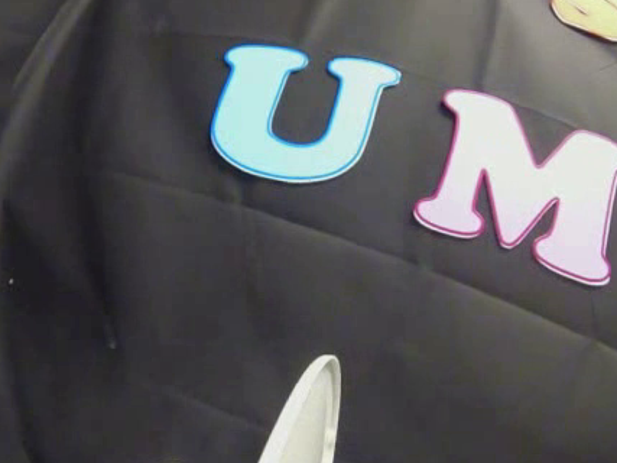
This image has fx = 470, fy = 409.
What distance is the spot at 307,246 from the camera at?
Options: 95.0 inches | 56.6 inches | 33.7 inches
33.7 inches
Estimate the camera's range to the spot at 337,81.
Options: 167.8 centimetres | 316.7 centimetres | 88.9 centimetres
88.9 centimetres
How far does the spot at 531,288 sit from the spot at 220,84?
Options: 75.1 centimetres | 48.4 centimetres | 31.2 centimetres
75.1 centimetres
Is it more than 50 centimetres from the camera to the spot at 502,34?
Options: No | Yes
Yes
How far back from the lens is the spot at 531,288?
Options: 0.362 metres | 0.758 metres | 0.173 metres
0.758 metres
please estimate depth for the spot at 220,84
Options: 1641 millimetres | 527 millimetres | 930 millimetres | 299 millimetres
930 millimetres
